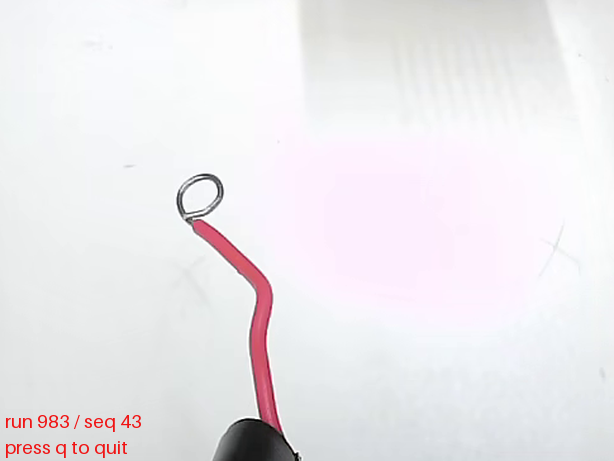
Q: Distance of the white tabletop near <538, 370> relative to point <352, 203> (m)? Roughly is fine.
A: approx. 0.08 m
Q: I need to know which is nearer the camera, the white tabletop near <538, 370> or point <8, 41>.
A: the white tabletop near <538, 370>
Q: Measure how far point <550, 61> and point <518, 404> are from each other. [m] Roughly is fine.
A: approx. 0.13 m
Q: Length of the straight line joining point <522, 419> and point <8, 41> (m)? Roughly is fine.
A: approx. 0.23 m
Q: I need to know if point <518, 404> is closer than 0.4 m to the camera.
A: yes
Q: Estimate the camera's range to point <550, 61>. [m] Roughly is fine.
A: approx. 0.29 m
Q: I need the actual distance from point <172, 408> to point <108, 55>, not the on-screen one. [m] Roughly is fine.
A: approx. 0.13 m
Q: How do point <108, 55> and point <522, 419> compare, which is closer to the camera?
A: point <522, 419>
